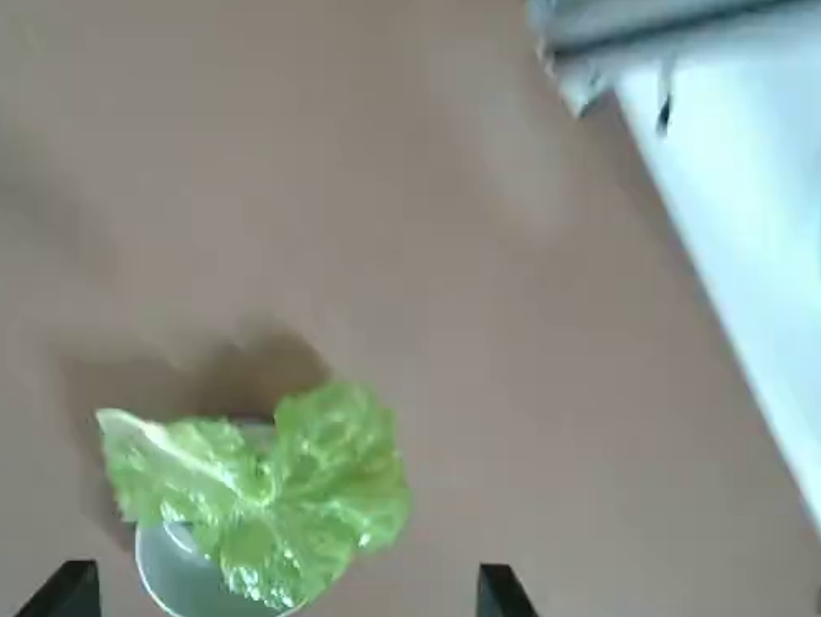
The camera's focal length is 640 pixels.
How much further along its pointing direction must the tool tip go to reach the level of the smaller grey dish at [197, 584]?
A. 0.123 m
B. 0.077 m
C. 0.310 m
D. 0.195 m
D.
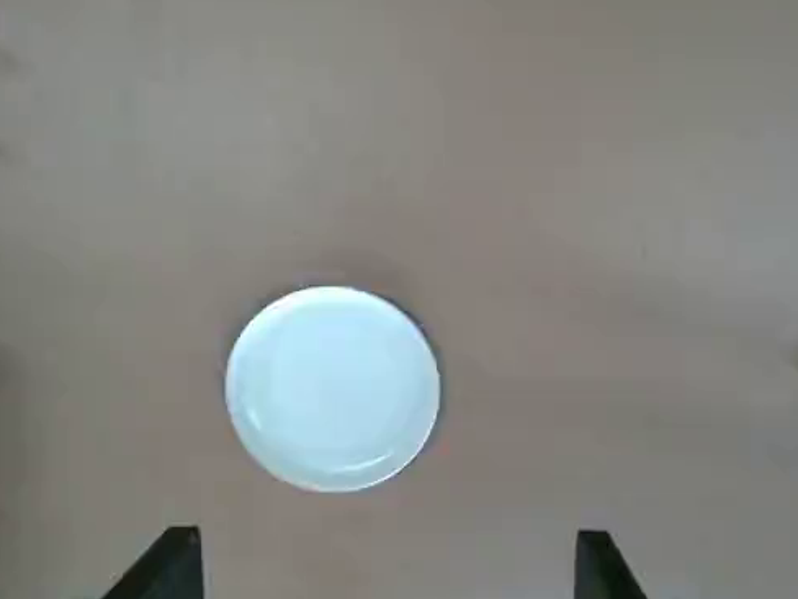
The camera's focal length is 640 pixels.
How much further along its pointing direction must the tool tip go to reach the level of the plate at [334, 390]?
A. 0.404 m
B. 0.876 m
A.
